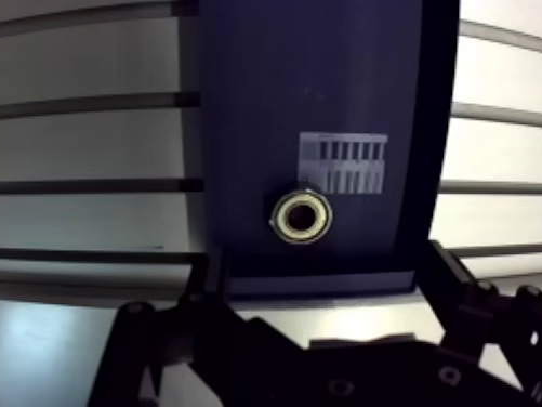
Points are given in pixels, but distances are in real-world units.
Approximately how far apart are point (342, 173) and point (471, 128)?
8.9cm

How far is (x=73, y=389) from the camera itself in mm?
291

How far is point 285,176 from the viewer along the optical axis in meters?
0.231

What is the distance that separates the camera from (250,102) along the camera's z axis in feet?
0.695

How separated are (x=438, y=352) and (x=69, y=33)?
8.77 inches

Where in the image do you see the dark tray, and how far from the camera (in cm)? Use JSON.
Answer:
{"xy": [262, 86], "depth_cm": 20.9}

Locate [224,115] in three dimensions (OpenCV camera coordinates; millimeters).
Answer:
(-24, -46, 213)

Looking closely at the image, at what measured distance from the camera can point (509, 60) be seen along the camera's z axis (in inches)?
8.46

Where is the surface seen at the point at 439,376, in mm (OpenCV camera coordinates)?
(38, 38, 82)

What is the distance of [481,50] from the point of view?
21.2 cm

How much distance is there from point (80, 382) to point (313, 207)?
0.768ft

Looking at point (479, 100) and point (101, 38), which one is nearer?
point (101, 38)

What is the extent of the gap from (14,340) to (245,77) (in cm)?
25.9

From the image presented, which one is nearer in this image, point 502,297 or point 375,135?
point 502,297

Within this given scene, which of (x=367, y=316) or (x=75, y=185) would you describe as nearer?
(x=75, y=185)

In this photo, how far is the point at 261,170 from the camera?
22.8 cm

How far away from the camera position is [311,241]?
23.7cm

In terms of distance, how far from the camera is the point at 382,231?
0.250m

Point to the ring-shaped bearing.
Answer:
(302, 214)
